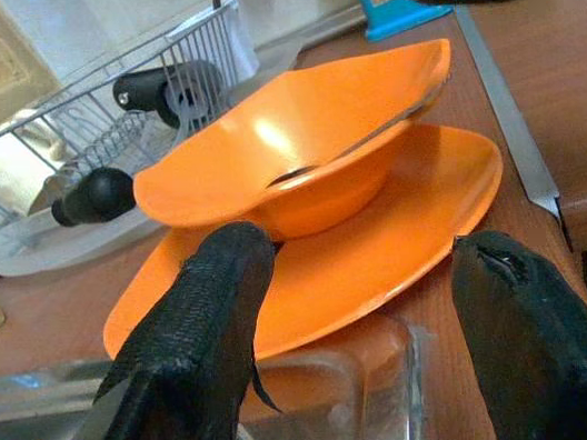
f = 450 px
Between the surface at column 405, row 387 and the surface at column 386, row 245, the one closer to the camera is the surface at column 405, row 387.
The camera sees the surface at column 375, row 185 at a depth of 232 mm.
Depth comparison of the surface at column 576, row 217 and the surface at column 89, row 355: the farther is the surface at column 89, row 355.
